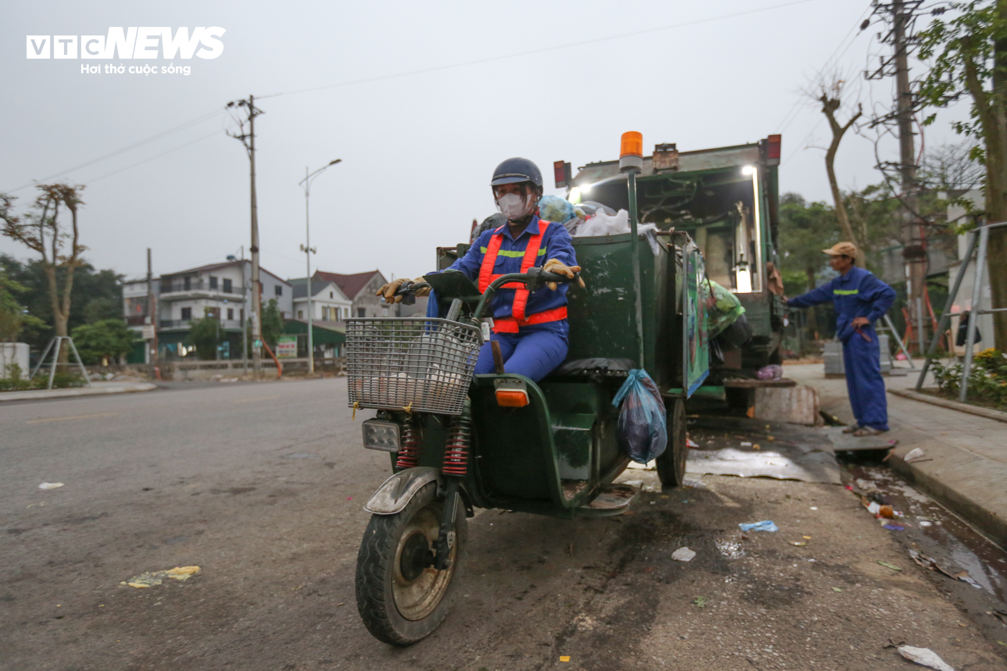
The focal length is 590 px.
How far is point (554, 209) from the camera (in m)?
3.797
